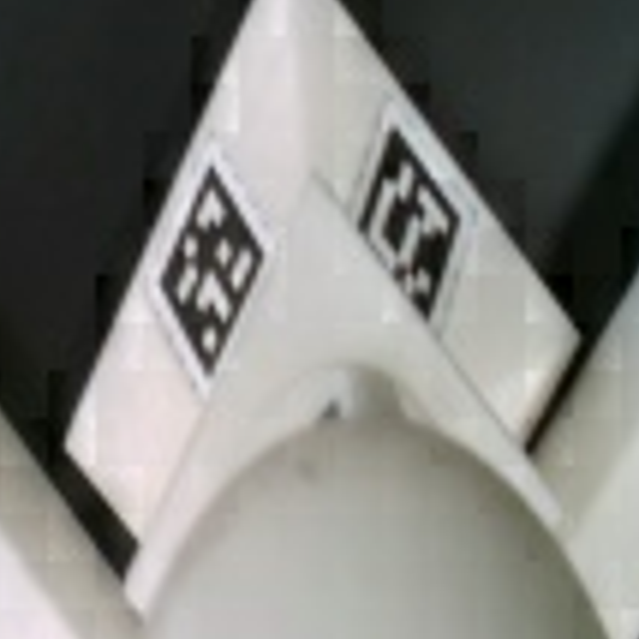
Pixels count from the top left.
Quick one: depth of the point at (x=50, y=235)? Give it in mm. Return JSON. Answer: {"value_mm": 219}
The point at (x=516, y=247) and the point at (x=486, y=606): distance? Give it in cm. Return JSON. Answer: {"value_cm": 12.9}
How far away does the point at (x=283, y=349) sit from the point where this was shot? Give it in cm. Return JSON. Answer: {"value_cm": 15.9}
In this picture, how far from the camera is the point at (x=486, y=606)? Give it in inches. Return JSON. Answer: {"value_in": 3.6}
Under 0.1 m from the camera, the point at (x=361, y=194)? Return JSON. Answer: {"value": false}
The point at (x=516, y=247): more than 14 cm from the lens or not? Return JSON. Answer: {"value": true}
